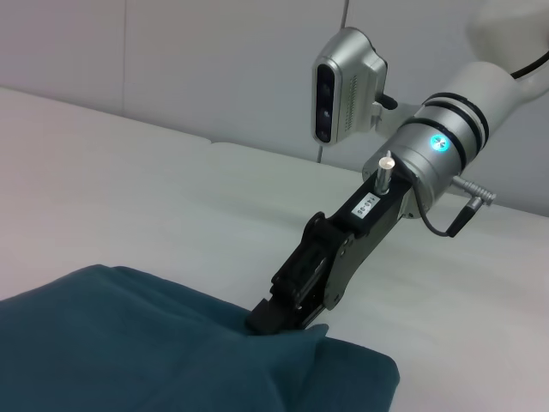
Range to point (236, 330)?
38.5 centimetres
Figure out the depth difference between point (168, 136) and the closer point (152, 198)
28.3 centimetres
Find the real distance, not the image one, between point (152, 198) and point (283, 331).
30.2 centimetres
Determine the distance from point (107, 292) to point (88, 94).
67.8 centimetres
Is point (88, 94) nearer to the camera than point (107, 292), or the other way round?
point (107, 292)
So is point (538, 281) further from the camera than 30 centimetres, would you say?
yes
